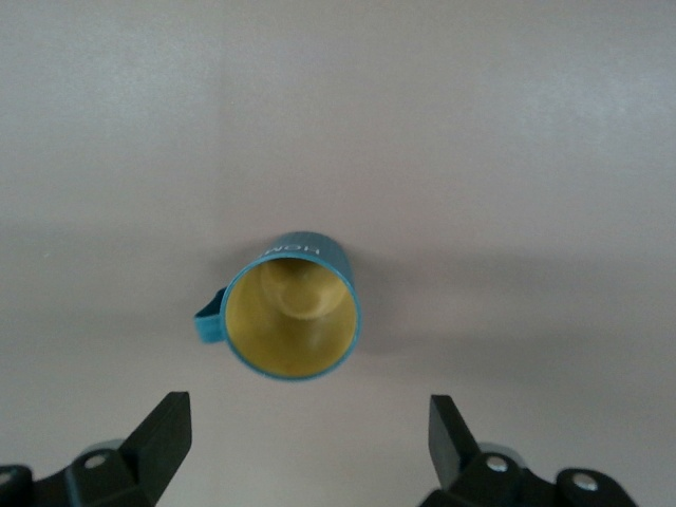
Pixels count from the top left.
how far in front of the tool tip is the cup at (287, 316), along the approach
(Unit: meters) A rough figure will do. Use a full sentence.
In the pointing direction, the distance still to close between the jaws and the cup at (287, 316) is 0.17 m.
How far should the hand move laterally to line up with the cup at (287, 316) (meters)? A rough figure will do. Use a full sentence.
Taken left-right from the claw, the cup at (287, 316) is located 0.03 m left.
